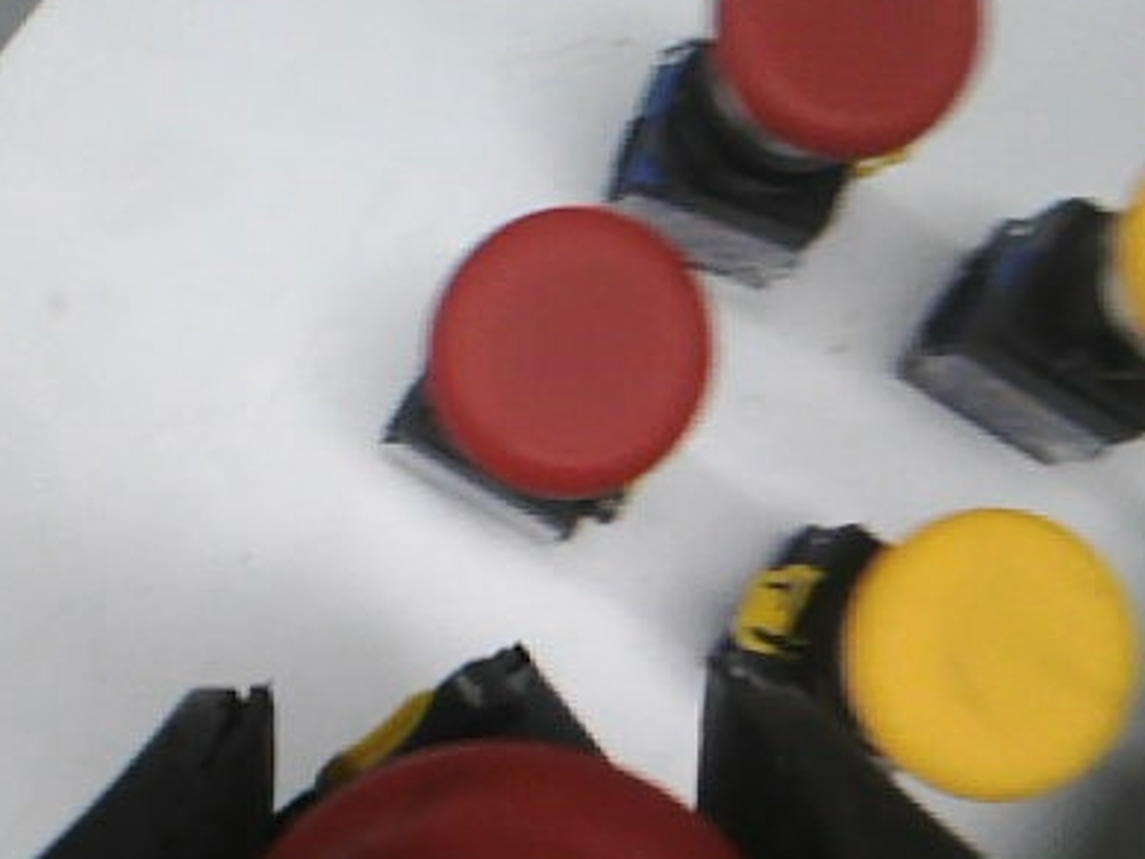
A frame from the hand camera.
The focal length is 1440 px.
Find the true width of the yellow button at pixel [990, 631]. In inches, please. 1.5
